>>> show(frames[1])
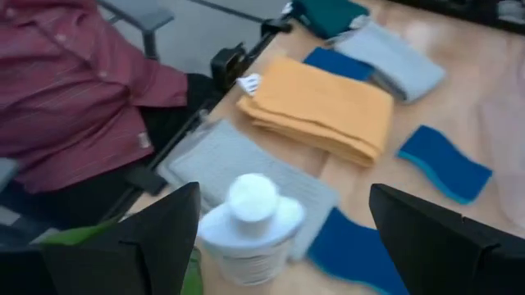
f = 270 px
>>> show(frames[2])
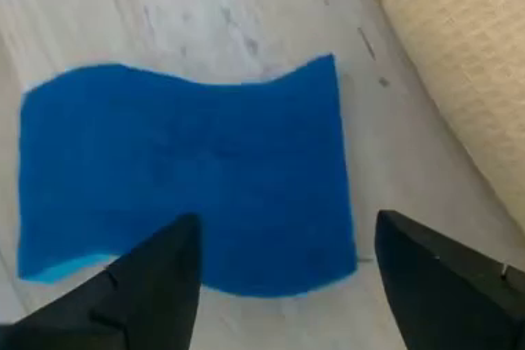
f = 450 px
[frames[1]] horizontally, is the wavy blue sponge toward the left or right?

right

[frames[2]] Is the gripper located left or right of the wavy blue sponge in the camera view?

right

